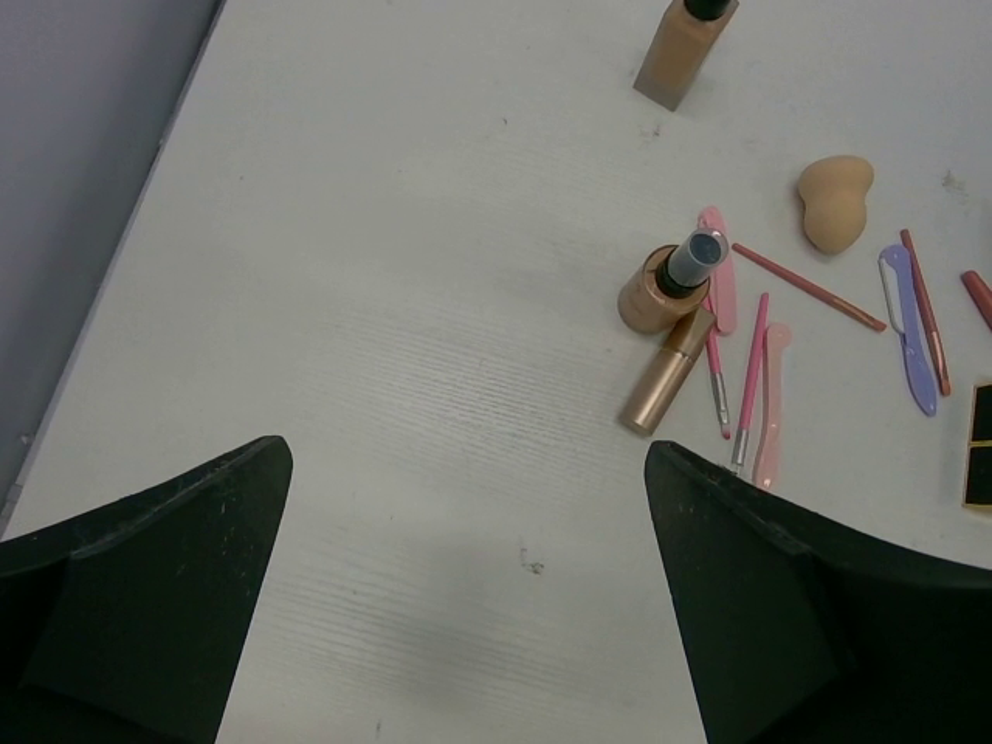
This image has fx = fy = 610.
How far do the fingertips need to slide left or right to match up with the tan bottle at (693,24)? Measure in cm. 11.2 centimeters to the right
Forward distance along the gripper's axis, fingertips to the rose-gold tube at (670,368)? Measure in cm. 13.7 centimeters
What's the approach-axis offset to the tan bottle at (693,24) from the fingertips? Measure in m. 0.265 meters
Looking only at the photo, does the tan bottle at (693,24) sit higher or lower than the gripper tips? higher
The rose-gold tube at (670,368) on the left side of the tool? nope
